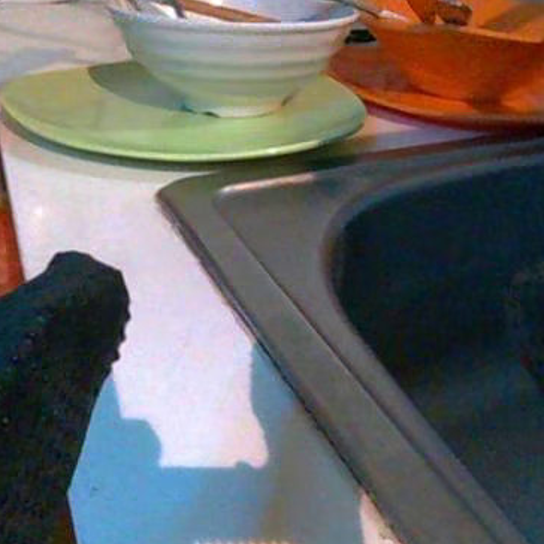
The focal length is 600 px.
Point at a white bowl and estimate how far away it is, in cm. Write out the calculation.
Location: (232, 69)
Edge pixels: (130, 53), (334, 53)
Size in the image = 334 - 130 = 204 px
True size: about 12.3 cm
Depth = focal length * true size / size in the image = 600 * 12.3 / 204 = 36.2 cm
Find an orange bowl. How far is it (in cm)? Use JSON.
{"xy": [525, 44], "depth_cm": 38.6}
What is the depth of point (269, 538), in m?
0.142
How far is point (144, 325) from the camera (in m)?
0.212
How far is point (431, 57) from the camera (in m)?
0.424
